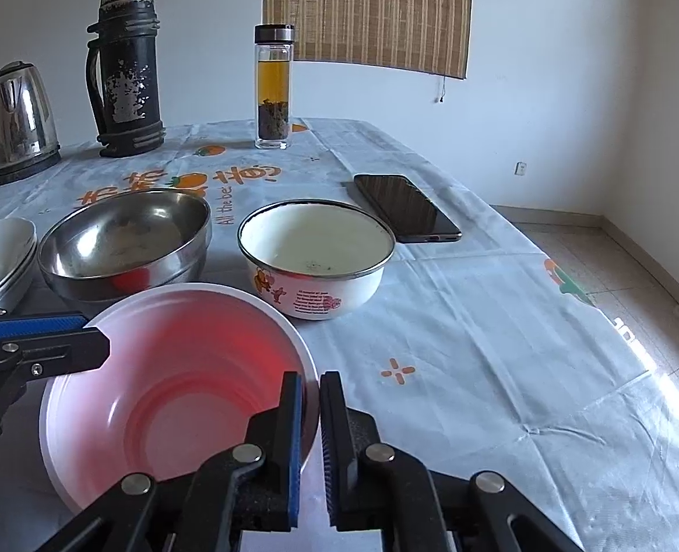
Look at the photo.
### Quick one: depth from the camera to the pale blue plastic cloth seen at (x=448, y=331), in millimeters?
242 millimetres

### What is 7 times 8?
7 times 8 is 56.

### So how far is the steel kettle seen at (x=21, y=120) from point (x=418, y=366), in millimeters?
779 millimetres

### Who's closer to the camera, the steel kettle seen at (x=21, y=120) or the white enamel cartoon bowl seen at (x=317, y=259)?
the white enamel cartoon bowl

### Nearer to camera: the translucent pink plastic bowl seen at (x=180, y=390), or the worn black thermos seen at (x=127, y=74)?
the translucent pink plastic bowl

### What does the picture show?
Black gripper jaws are in front of a table covered with a pale printed cloth, which holds several bowls, a phone, a glass bottle of amber liquid, a worn dark flask and a shiny metal kettle.

